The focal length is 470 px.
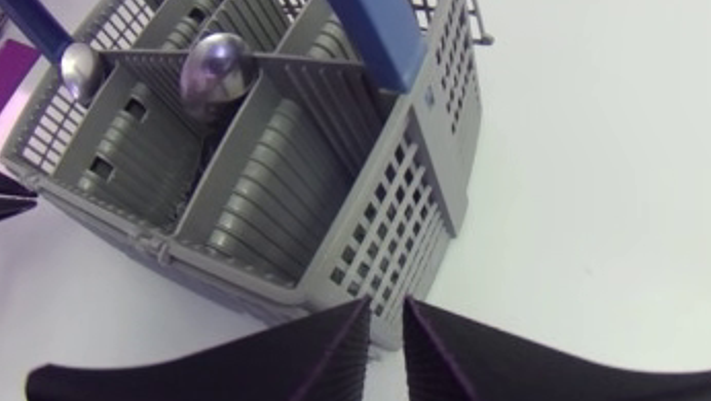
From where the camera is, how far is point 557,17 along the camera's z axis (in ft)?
0.894

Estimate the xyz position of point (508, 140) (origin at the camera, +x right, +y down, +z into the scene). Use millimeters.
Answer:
(84, -33, 246)

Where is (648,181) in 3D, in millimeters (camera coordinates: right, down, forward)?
(151, -9, 208)

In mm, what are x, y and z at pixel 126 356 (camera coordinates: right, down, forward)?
(-149, 101, 264)

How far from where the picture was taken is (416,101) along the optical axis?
0.462ft

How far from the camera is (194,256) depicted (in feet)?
0.448

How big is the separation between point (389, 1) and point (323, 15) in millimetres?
67

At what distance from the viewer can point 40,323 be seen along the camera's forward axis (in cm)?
30.4

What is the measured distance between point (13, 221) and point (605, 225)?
49.7 centimetres

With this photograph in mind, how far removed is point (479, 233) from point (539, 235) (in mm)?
30

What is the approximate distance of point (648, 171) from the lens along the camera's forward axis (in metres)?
0.210

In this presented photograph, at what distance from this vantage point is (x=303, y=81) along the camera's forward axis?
167 mm

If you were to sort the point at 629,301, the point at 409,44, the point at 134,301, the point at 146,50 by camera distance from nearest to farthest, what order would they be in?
1. the point at 409,44
2. the point at 629,301
3. the point at 146,50
4. the point at 134,301

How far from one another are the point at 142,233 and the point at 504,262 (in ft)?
0.530

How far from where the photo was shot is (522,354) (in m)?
0.061

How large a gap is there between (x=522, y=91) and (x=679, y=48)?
114 millimetres

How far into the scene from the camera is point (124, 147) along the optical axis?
0.752 ft

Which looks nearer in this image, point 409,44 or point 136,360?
point 409,44

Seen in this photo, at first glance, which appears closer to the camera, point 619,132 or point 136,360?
point 619,132

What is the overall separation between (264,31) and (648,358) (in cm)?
24.7

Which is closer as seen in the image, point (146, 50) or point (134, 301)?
point (146, 50)

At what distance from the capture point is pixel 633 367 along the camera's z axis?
0.175 m

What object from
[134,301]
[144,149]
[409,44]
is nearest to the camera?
[409,44]
